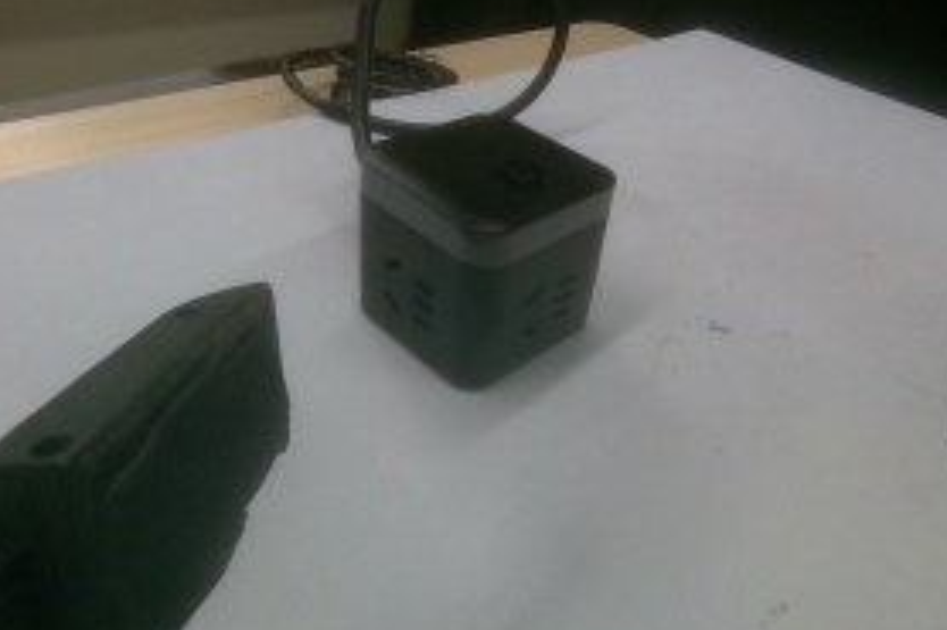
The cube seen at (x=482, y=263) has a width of 73 millimeters.
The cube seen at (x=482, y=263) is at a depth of 195 millimeters.
